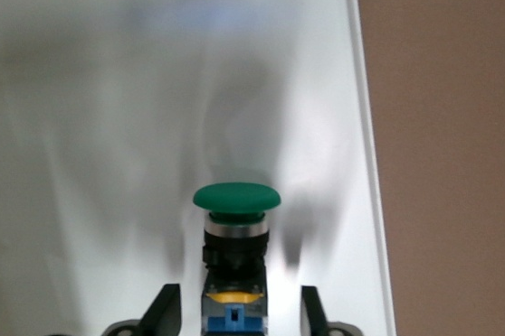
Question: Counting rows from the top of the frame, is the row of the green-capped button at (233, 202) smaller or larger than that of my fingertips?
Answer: Smaller

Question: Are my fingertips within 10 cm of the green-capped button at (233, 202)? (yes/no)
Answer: Yes

